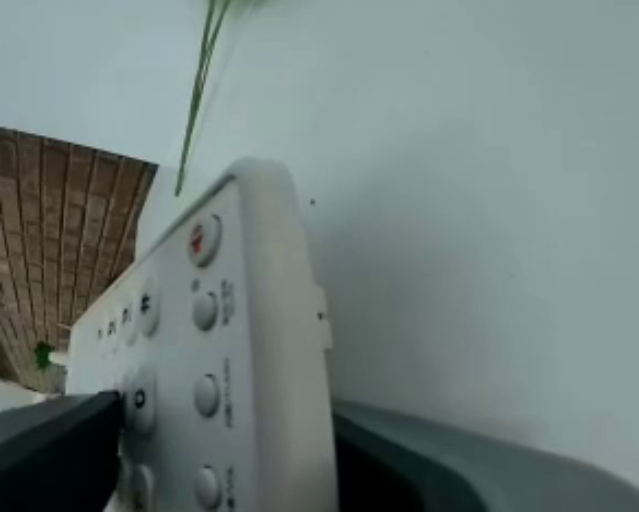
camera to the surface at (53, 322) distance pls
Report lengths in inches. roughly 45.2 inches
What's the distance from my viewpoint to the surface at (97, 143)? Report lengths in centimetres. roughly 37.0 centimetres
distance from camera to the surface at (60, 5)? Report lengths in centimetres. roughly 21.3 centimetres
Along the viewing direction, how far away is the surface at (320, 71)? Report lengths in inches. roughly 5.3 inches
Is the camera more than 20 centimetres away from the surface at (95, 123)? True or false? true
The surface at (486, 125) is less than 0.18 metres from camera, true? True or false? true
